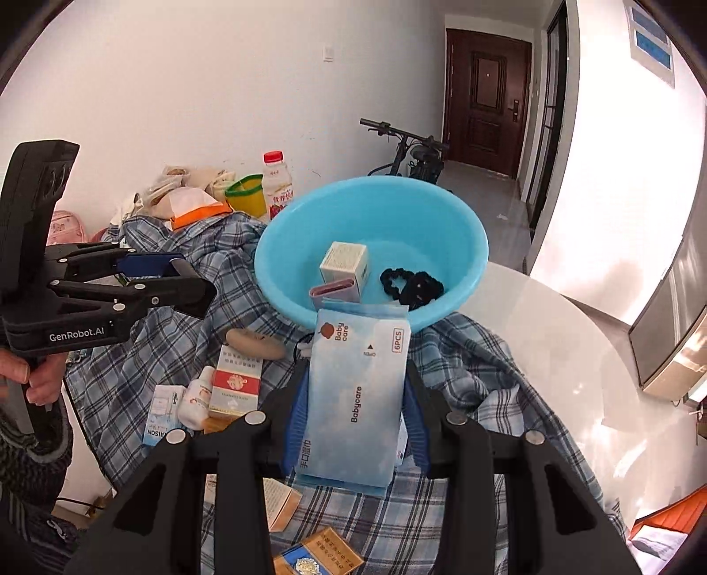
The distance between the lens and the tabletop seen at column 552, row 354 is 345 mm.
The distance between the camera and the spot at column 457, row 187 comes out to 2821 mm.
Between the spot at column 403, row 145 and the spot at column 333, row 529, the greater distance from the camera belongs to the spot at column 403, row 145.
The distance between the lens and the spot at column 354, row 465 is 87 mm.
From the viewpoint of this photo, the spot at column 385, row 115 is 1668 mm away.
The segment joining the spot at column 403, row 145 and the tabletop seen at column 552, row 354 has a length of 1266 mm.
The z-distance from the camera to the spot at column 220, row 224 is 480 mm.
